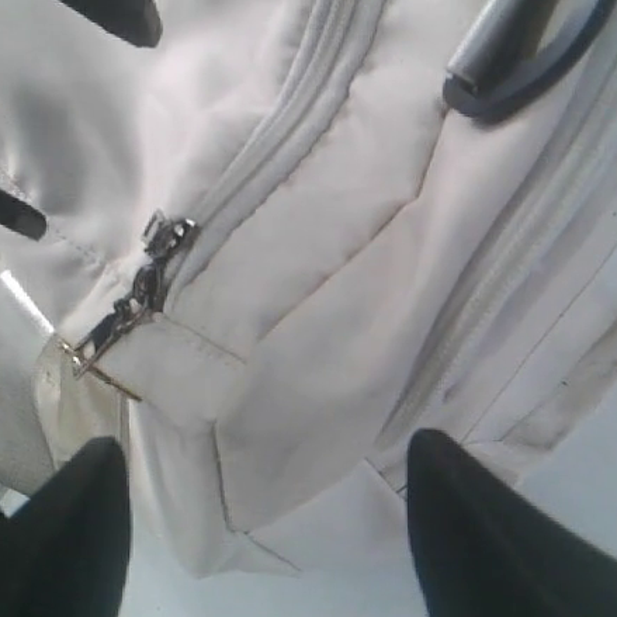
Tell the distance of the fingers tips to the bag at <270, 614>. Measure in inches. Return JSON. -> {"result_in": 8.7}
